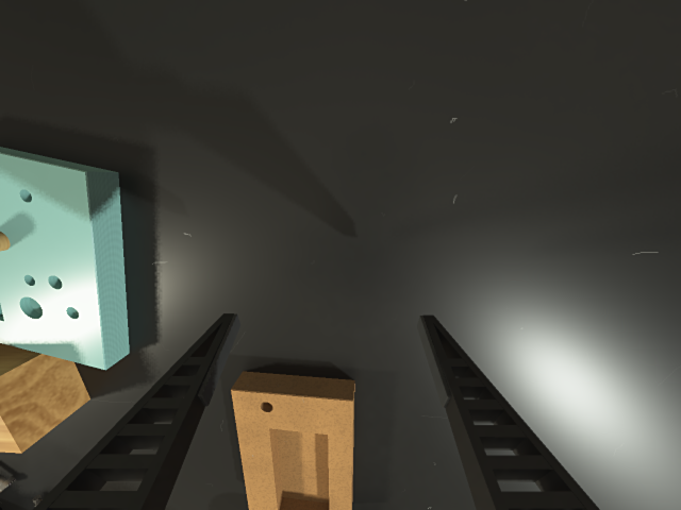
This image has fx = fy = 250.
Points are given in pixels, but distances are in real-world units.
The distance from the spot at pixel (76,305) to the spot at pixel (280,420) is 14cm.
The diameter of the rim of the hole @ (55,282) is 1cm.
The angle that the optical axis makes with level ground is 73 degrees.
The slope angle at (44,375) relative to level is 90 degrees.
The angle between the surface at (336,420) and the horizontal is 0 degrees.
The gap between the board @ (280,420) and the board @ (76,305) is 8cm.
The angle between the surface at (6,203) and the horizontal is 0 degrees.
